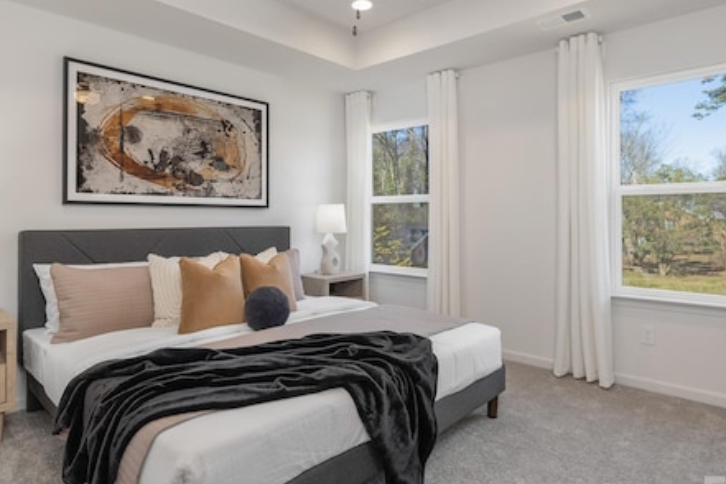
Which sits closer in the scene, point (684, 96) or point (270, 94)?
point (684, 96)

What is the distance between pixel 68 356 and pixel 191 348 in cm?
64

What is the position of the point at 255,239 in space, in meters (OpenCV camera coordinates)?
(-0.95, -0.03, 4.06)

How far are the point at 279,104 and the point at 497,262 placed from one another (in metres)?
2.49

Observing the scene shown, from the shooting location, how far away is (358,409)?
1.90 metres

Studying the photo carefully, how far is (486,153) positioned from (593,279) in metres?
1.38

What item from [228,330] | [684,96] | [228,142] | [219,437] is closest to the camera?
[219,437]

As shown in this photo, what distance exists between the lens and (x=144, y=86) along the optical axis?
3.36 m

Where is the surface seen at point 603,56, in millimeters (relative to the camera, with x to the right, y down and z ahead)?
(1769, -1374, 3455)

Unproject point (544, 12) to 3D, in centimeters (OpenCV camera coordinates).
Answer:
(120, -153, 308)

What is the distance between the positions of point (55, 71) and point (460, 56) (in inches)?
119

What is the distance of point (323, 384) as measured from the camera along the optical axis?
1.87 m

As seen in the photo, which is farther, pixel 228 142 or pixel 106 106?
pixel 228 142

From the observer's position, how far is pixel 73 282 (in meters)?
2.69

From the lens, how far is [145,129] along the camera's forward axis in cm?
338

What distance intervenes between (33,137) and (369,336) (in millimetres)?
2500

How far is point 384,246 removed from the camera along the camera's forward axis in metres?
5.05

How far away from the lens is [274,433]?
1607 millimetres

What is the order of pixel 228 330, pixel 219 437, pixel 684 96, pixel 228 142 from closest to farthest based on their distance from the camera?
pixel 219 437
pixel 228 330
pixel 684 96
pixel 228 142

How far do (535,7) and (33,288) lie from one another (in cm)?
371

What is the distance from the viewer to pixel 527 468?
235cm

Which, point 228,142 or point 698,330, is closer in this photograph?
point 698,330

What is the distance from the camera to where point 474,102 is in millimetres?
4188
